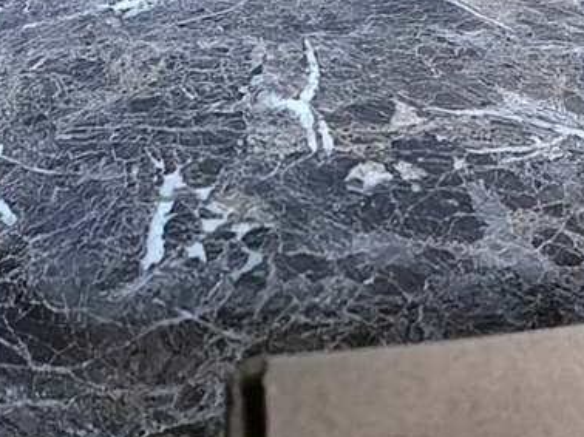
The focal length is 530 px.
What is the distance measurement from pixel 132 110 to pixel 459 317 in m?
0.142

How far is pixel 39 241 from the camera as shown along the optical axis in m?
0.161

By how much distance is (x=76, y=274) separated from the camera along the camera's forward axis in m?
0.154

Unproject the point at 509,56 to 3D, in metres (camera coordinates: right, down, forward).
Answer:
(0.102, -0.076, 0.228)

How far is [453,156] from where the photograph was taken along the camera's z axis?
0.187m

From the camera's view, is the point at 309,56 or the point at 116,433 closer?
the point at 116,433

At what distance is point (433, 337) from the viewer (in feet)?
0.474

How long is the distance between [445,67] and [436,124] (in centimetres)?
3.9

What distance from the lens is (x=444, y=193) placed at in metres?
0.176

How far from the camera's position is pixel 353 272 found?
0.157 metres

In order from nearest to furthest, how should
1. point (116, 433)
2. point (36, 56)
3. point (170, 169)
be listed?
point (116, 433) → point (170, 169) → point (36, 56)

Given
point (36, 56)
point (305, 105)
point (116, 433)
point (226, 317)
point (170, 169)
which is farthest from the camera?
point (36, 56)

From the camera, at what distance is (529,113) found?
0.204 meters

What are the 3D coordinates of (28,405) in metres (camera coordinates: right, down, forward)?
(-0.073, 0.052, 0.128)

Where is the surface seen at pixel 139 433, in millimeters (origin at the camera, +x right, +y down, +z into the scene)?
(-39, 56, 126)

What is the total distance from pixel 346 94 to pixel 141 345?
0.124 m

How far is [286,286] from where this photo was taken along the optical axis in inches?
6.06

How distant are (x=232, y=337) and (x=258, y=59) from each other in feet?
0.410

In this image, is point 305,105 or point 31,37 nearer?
point 305,105

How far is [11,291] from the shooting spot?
150 mm

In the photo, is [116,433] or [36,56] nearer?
[116,433]

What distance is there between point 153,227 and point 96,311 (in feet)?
0.109

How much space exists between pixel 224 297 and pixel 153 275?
0.023m
